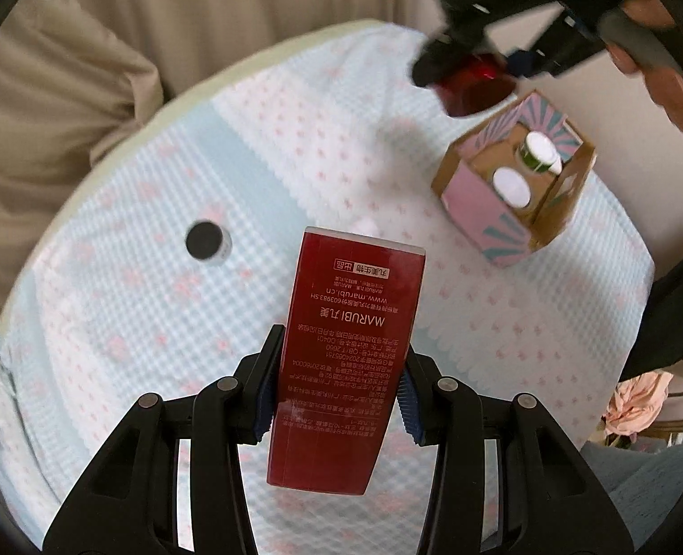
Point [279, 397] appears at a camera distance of 8.1 centimeters.
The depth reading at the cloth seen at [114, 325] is 31.3 centimeters.
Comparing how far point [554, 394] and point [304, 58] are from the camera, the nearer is point [554, 394].
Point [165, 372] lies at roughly 30.1 centimeters from the camera.
